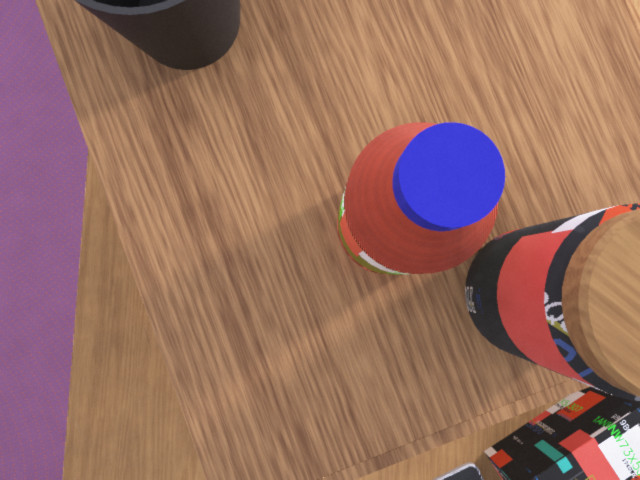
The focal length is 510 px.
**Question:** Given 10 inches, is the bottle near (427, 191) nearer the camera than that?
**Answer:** Yes

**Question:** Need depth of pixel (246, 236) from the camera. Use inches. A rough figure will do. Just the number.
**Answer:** 11

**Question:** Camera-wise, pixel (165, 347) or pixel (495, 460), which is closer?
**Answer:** pixel (165, 347)

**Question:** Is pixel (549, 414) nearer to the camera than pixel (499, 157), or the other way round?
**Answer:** pixel (499, 157)

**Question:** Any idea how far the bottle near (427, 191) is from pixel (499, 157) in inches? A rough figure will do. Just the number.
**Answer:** 1

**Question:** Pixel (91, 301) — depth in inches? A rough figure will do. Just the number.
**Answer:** 23

